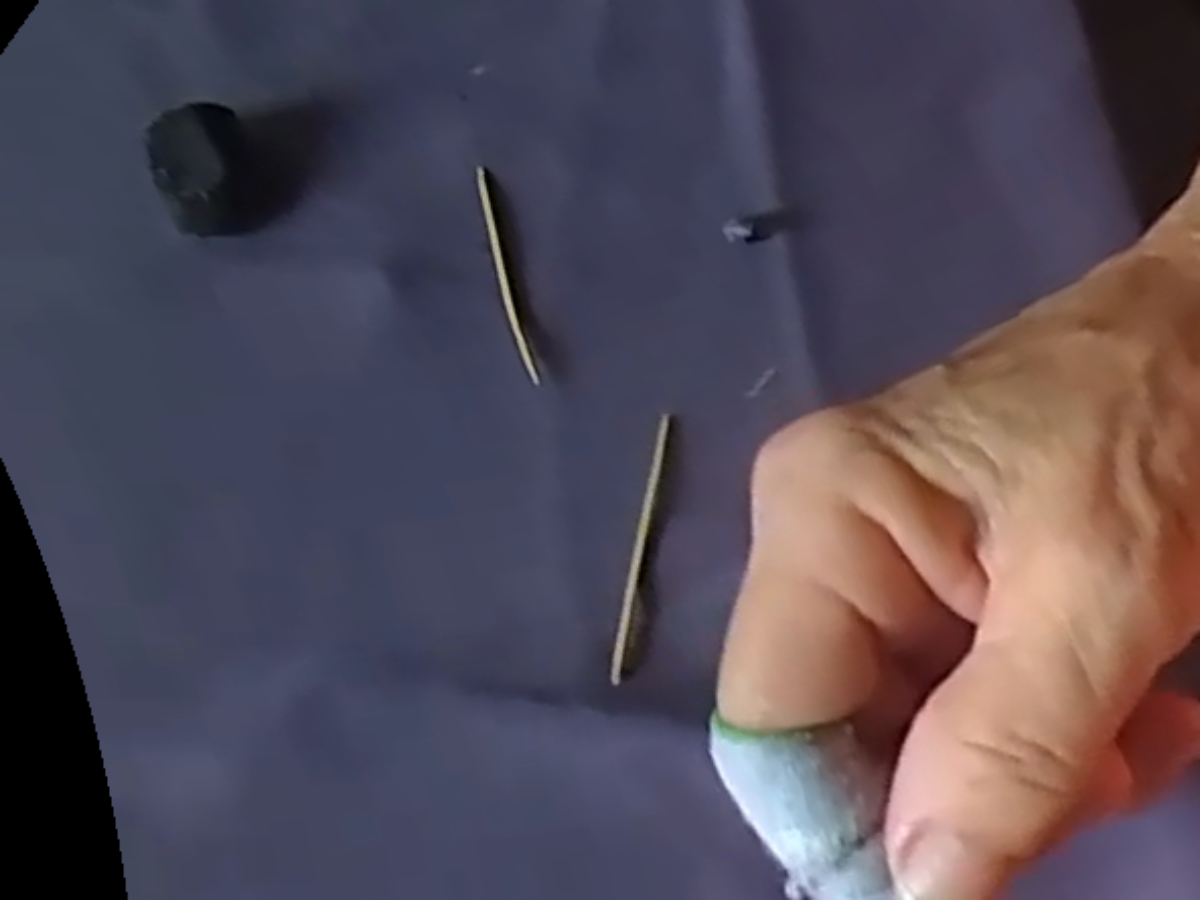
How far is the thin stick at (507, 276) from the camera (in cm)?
29.8
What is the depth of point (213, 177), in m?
0.295
